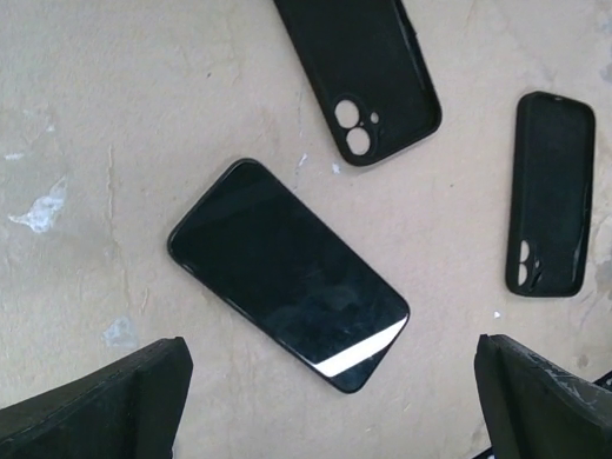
<question>how far forward along the approach axis is the black phone case at column 340, row 10 relative to the finger tips
A rough figure will do.</question>
<answer>231 millimeters.</answer>
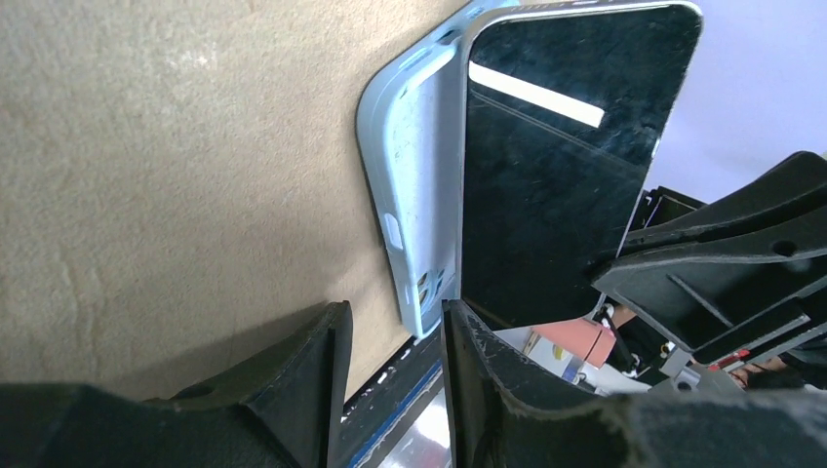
<question>how far forward along the approach axis is the phone at column 575, row 67 relative to the finger tips
A rough figure will do.</question>
<answer>37 millimeters.</answer>
